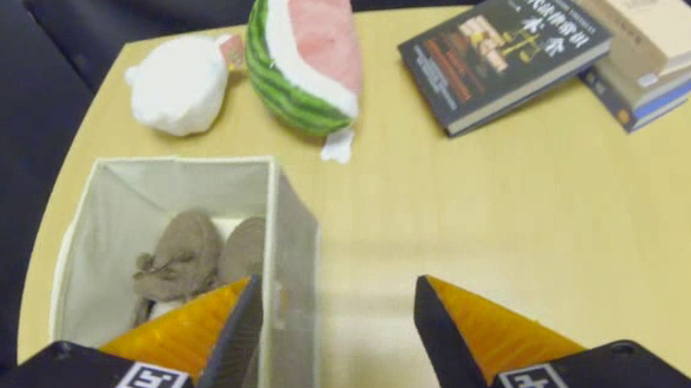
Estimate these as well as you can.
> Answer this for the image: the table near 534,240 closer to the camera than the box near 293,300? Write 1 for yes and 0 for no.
0
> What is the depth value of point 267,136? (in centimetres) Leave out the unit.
52.3
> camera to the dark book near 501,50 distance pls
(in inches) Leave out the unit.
17.7
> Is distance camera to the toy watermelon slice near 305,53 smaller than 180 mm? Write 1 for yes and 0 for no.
0
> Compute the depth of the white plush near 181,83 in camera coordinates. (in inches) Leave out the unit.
18.1
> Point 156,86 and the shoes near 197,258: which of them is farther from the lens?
point 156,86
